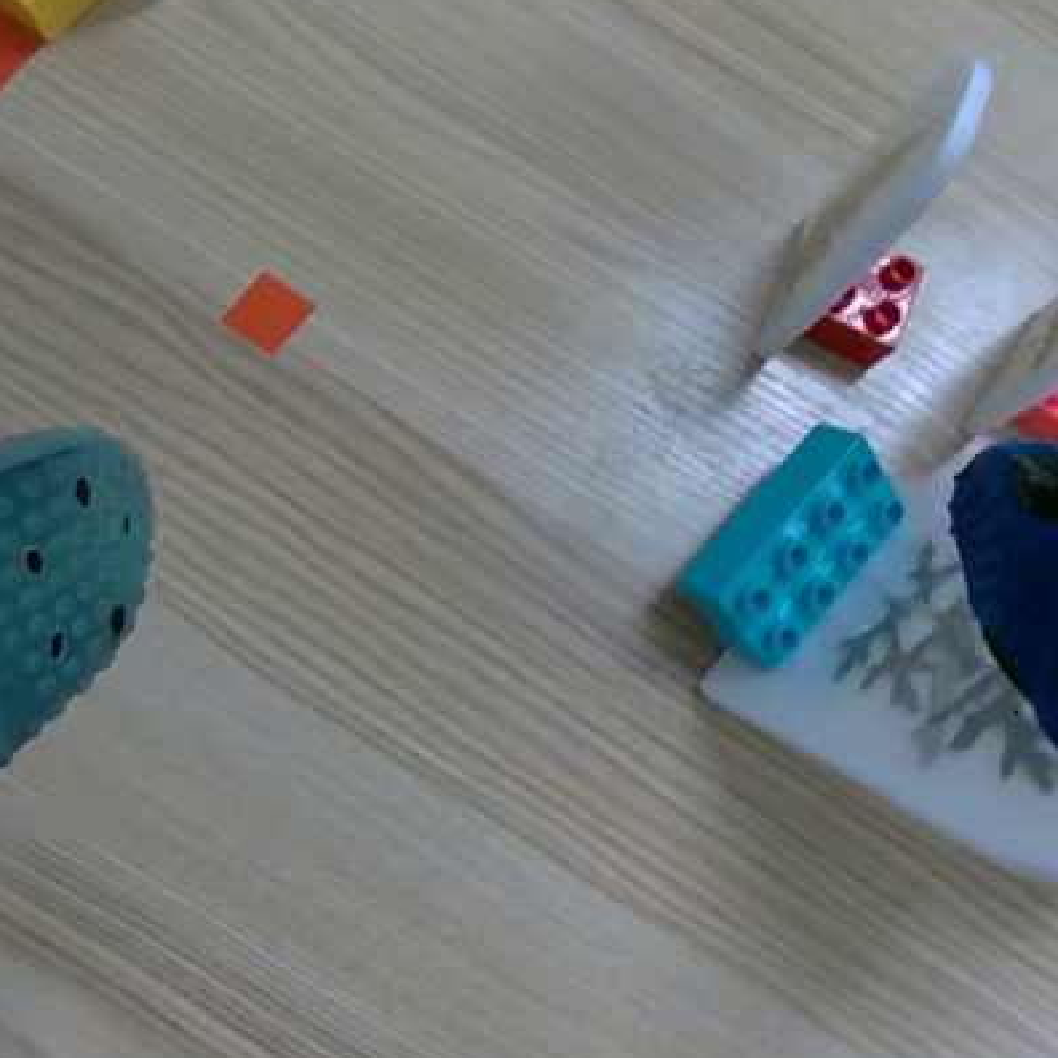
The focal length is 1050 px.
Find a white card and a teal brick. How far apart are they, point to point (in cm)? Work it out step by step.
White card: at (891, 185), depth ≈ 26.2 cm
Teal brick: at (789, 549), depth ≈ 28.2 cm
Gap across the image ≈ 9.6 cm
Depth gap = 28.2 - 26.2 = 2.0 cm
Distance = √(gap across the image² + depth gap²) = √(9.6² + 2.0²) = 9.8 cm
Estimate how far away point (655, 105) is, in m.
0.353
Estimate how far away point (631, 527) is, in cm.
31.6
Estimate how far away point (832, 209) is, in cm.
31.5
